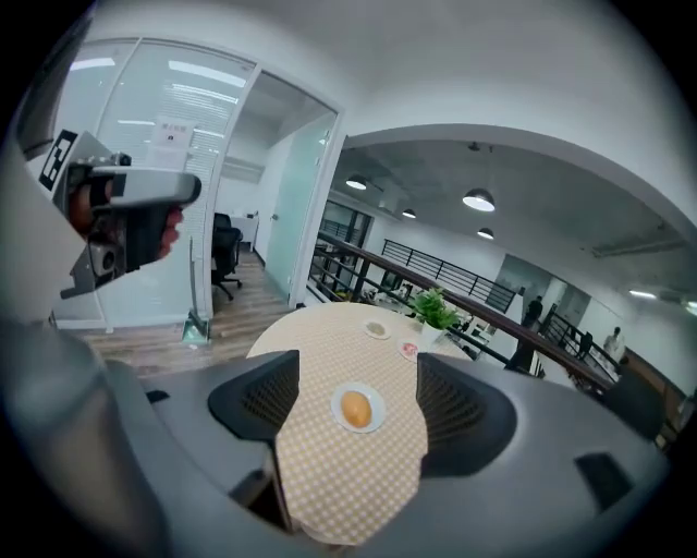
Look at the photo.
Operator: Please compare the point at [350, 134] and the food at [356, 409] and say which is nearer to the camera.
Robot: the food at [356, 409]
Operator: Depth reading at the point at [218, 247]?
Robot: 53.8 inches
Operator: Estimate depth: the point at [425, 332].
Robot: 30.1 inches
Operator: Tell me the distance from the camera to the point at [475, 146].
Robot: 64.0 inches
